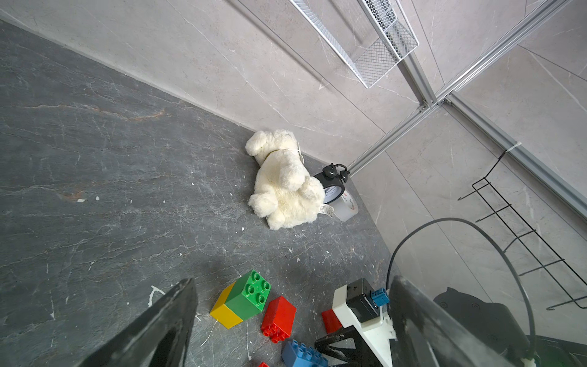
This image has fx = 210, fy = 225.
Say whether point 314,157 sits closer to the lens than point 186,134 does.
No
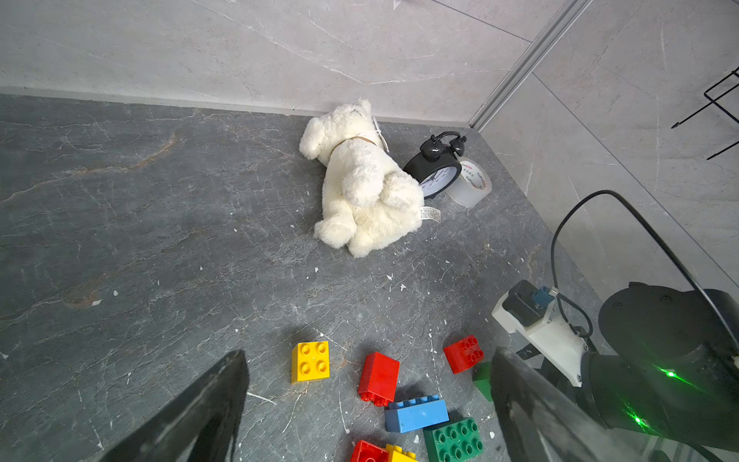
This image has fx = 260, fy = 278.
Say whether point 385,419 sits closer to the lens than point 644,258 does.
Yes
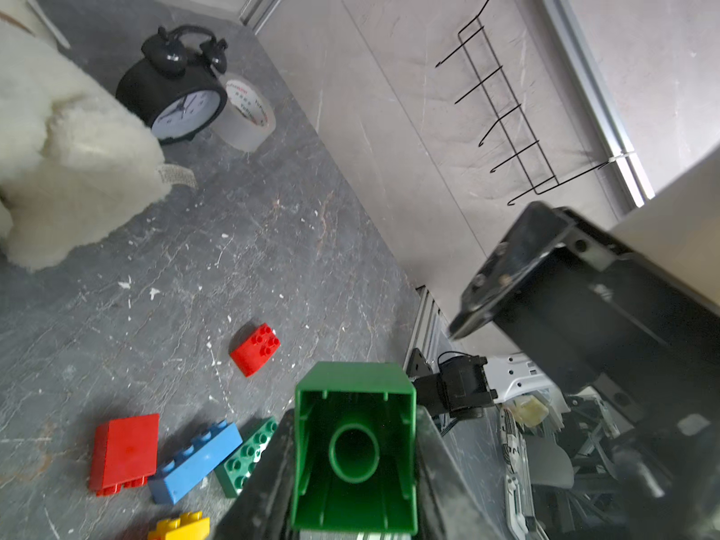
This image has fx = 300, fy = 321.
Say whether point 187,125 sits closer to the lens than point 166,178 does.
No
